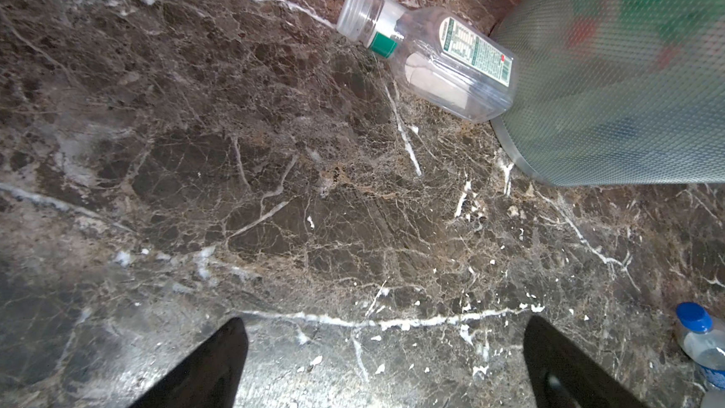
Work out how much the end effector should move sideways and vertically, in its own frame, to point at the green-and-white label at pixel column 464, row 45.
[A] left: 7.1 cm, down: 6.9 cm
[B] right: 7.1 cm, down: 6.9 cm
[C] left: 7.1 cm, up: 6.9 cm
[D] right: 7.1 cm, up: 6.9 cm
D
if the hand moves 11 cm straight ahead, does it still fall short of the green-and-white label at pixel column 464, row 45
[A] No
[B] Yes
B
